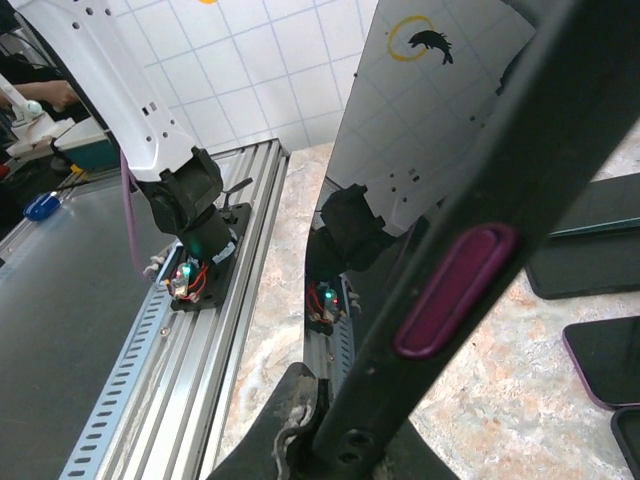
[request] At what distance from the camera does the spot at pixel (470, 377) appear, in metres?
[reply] Estimated at 0.32 metres.
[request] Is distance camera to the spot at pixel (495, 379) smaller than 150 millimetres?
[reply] no
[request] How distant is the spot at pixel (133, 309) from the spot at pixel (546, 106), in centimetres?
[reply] approx 55 centimetres
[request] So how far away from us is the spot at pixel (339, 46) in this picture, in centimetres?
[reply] It's 65 centimetres away.
